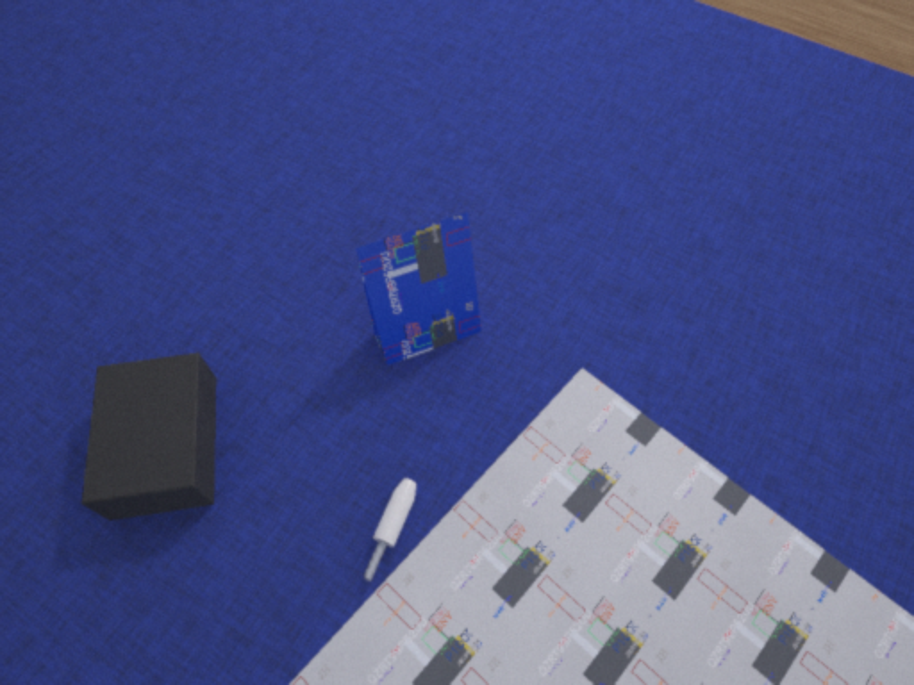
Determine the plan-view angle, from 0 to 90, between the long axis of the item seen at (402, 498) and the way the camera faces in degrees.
about 22°
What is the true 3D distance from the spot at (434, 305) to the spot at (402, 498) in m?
about 0.098 metres
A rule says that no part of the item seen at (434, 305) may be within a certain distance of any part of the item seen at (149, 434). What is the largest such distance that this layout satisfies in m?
about 0.087 metres
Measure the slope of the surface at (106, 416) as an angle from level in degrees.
about 0°
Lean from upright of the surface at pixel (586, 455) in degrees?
about 90°
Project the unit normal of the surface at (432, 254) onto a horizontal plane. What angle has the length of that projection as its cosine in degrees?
about 16°
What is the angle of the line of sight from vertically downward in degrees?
about 29°
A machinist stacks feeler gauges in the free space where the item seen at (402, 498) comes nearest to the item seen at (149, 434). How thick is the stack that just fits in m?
about 0.080 metres
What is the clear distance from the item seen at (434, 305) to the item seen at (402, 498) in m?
about 0.066 metres
